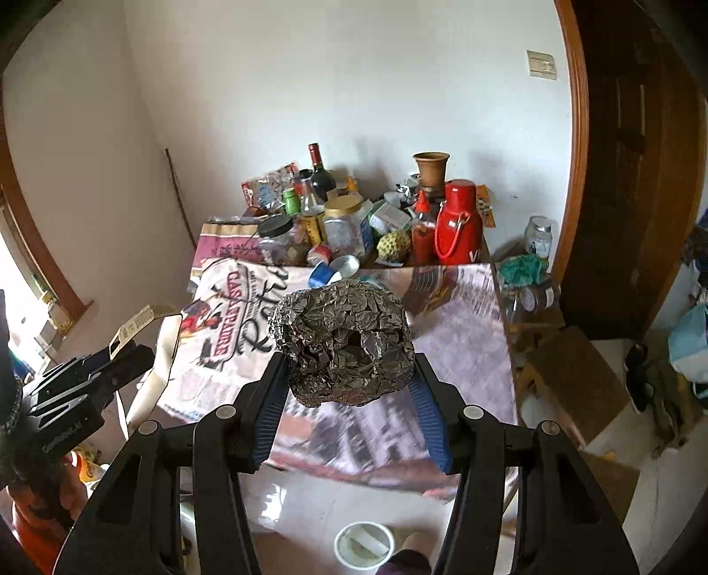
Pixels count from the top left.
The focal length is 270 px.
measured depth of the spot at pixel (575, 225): 68 cm
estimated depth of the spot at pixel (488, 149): 66 cm
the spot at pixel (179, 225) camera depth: 105 cm
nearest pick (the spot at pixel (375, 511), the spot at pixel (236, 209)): the spot at pixel (375, 511)
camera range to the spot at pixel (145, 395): 15 cm
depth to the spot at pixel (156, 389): 15 cm
